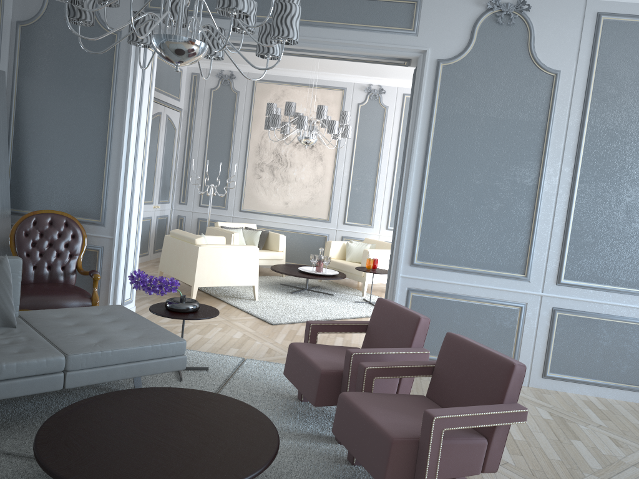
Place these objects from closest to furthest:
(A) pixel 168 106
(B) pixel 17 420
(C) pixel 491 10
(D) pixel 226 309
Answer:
(B) pixel 17 420
(C) pixel 491 10
(D) pixel 226 309
(A) pixel 168 106

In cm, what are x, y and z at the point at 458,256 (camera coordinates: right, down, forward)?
(98, 18, 388)

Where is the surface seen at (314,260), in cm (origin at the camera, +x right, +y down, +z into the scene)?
(-6, 34, 624)

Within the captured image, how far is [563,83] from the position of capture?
147 inches

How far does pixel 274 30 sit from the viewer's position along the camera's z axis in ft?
7.18

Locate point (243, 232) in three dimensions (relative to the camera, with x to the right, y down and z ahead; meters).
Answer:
(-0.99, 0.03, 7.18)

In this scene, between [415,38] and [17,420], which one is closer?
[17,420]

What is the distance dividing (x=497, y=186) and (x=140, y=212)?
270cm

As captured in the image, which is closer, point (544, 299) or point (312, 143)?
point (544, 299)

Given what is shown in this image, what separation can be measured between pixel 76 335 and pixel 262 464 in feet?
4.20

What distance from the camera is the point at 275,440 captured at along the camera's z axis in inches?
83.5

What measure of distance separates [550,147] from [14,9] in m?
4.01

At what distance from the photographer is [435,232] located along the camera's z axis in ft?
12.7

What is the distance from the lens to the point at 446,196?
3860mm

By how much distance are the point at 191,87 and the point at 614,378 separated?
20.4 feet

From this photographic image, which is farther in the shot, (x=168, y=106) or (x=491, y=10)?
(x=168, y=106)

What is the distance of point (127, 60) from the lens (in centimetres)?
405

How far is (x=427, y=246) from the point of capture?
3.90m

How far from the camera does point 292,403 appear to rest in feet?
10.1

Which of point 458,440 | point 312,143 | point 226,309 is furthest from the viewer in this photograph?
point 312,143

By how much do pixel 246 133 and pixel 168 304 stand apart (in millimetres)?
4759

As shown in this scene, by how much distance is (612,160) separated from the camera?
12.2 ft

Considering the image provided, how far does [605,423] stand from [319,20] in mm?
3208
